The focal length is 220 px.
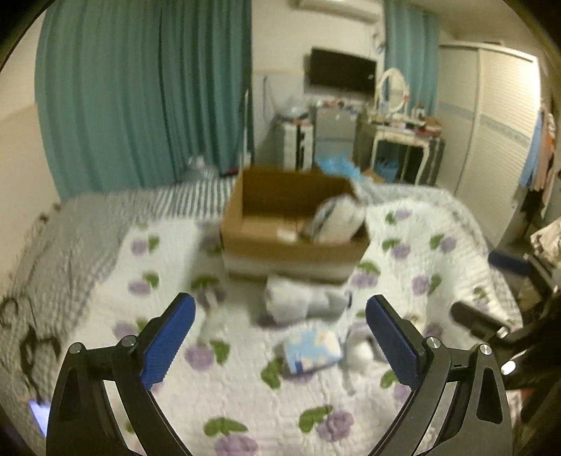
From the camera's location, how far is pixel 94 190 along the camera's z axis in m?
0.88

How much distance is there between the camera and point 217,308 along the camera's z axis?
0.33 m

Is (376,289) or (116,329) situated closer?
(116,329)

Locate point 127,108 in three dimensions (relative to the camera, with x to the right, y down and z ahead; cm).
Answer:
(-110.1, -93.2, 108.5)

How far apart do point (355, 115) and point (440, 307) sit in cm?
193.1

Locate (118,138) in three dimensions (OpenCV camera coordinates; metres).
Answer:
(-1.081, -0.658, 1.052)

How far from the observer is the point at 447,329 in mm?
236

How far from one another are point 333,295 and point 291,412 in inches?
7.05

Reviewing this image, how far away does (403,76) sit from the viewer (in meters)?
1.64

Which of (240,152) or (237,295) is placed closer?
(237,295)

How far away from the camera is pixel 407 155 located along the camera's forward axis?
7.075 ft

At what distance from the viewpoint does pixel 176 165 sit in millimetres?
2100

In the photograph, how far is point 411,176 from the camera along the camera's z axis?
7.291ft

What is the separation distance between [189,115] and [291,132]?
3.634ft

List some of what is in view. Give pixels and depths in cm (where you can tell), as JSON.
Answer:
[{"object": "rolled white-grey cloth", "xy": [301, 301], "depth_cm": 30.8}, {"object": "dressing table", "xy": [402, 140], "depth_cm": 177.4}, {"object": "quilt", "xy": [245, 396], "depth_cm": 22.2}, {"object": "white plastic-wrapped pack", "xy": [339, 219], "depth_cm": 32.1}, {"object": "open cardboard box", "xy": [294, 241]}, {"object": "small white toy", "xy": [214, 315], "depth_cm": 32.3}]

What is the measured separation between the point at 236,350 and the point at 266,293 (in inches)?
3.84

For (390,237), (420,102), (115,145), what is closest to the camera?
(390,237)

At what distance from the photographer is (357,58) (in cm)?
154.3
